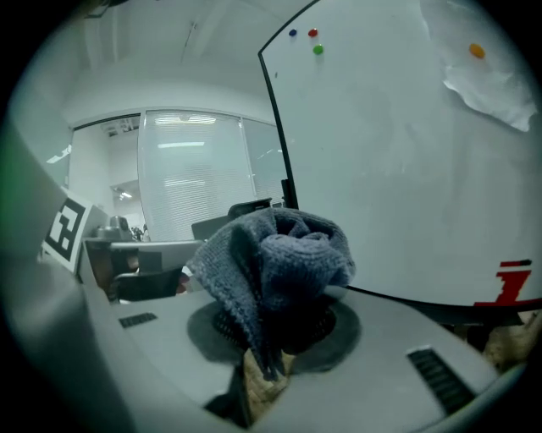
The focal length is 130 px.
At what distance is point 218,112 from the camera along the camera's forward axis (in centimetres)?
135.7

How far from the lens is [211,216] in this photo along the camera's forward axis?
1392 millimetres

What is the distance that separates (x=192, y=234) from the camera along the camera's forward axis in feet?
4.121

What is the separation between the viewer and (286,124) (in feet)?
1.053

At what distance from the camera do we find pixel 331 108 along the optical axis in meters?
0.218

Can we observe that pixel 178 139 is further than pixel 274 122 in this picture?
No

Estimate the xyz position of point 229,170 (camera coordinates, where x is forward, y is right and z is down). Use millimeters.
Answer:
(1527, -582, -591)

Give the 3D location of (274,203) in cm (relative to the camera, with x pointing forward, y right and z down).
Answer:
(198.9, -0.1, -20.9)

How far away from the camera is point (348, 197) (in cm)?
25.0

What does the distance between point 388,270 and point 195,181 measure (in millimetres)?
1635

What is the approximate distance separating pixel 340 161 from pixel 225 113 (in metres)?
1.927

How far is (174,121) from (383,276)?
203.7cm

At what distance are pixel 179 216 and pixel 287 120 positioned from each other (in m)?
1.382

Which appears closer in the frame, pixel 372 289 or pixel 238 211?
pixel 372 289

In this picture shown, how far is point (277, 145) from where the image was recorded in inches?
80.29

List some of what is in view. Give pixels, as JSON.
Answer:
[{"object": "blue magnet", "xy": [293, 34]}]

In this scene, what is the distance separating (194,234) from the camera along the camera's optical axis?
122.8 centimetres

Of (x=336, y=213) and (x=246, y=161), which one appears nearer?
(x=336, y=213)
